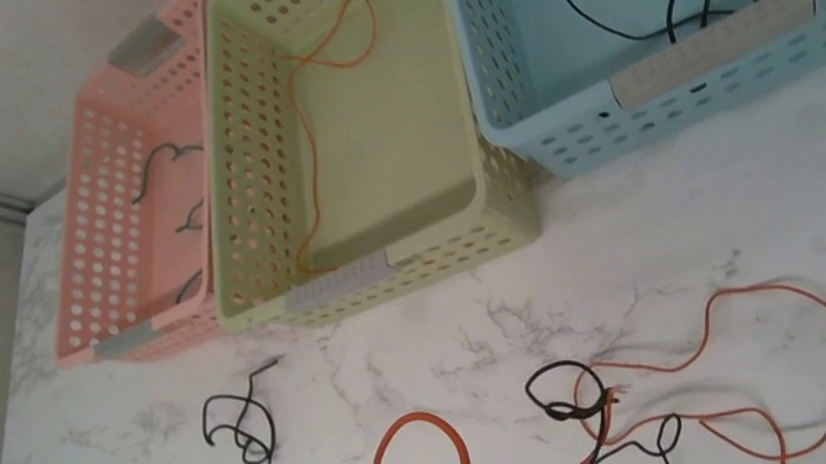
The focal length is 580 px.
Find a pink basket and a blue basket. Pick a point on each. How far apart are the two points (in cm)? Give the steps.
Pink basket: at (134, 291), depth ≈ 55.5 cm
Blue basket: at (631, 85), depth ≈ 24.6 cm
Gap in the image plane ≈ 40.3 cm
Depth gap = 55.5 - 24.6 = 30.9 cm
Total distance = sqrt(gap in the image plane^2 + depth gap^2) = sqrt(40.3^2 + 30.9^2) = 50.8 cm
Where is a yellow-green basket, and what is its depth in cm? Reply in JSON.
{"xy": [423, 202], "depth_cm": 40.3}
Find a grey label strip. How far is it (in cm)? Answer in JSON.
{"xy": [371, 269], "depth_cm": 30.8}
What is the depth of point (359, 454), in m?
0.395
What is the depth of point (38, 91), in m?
0.621
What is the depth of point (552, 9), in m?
0.372
